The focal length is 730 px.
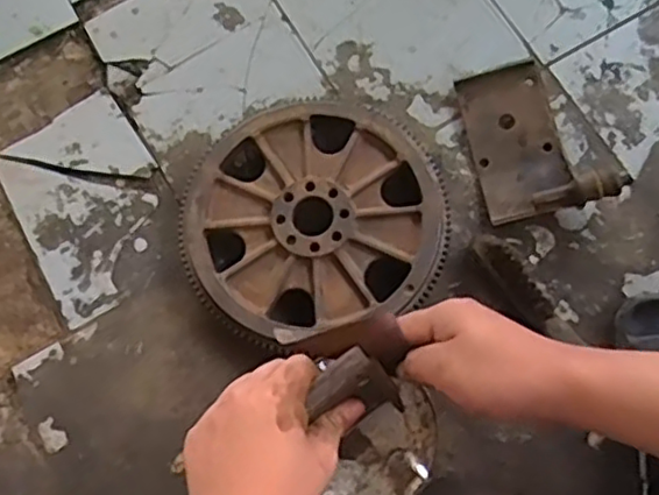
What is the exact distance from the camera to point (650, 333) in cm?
78.1

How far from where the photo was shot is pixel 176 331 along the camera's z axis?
865 mm

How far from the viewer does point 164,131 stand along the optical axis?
928mm

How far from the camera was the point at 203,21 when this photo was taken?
0.96 meters

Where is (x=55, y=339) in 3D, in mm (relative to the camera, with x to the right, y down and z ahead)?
(-327, 110, 865)

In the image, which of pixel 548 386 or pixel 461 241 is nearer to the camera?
pixel 548 386

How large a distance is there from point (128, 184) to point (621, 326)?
0.61 meters

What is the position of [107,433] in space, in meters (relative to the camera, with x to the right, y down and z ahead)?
(-0.256, 0.214, 0.841)

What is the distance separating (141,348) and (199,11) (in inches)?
17.71

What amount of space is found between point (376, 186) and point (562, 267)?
0.775 feet

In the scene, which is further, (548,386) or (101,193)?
(101,193)

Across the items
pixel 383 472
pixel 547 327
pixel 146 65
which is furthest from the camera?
pixel 146 65

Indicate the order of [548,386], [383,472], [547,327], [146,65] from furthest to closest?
[146,65]
[547,327]
[383,472]
[548,386]

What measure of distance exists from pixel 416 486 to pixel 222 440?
25.9 cm

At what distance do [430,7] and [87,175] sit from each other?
49.2cm

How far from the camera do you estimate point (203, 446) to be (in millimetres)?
486

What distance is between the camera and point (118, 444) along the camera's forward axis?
0.84m

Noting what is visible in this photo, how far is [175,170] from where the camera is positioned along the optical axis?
3.010ft

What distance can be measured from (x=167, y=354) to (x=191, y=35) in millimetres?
420

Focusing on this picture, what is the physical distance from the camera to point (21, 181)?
2.996 ft

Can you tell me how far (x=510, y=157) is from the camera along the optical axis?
34.68 inches

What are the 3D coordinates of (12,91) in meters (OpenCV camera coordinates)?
(-0.421, -0.207, 0.949)
